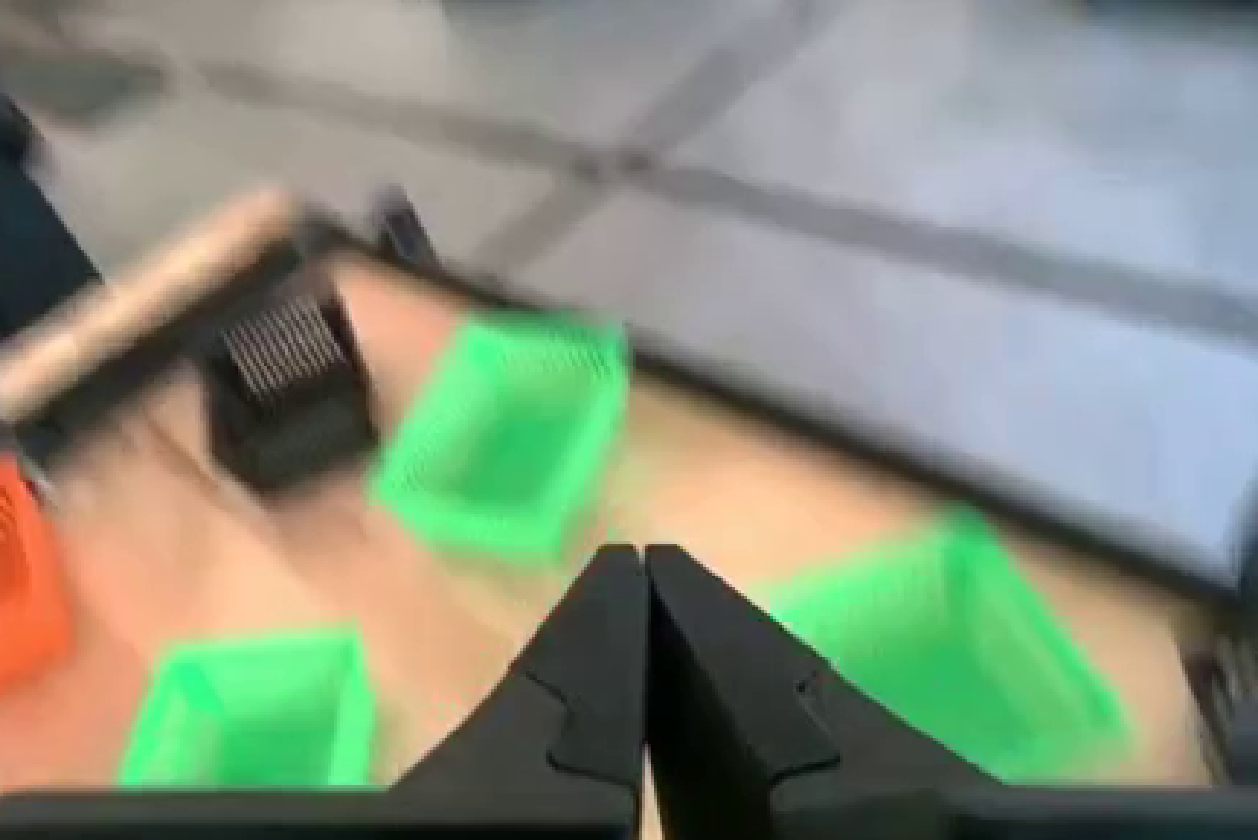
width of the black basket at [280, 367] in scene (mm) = 114
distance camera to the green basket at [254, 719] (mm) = 507
